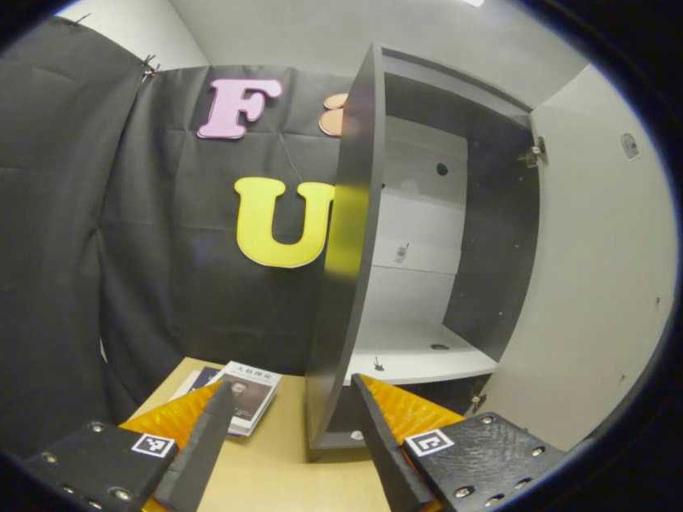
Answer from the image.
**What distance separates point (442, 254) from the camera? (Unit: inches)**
27.0 inches

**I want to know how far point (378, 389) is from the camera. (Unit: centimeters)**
12.5 centimeters

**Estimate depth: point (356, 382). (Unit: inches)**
5.3 inches

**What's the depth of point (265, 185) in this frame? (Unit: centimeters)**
83.9 centimeters

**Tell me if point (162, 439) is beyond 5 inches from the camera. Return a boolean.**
false

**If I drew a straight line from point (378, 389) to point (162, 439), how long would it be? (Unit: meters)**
0.109 meters

